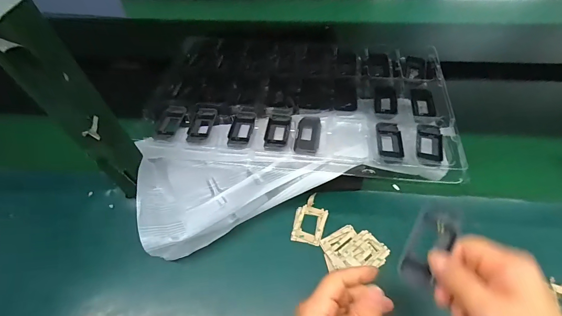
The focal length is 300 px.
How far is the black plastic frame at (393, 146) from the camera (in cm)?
45.5
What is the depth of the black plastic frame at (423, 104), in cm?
50.4
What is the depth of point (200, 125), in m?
0.494
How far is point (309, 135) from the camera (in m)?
0.473
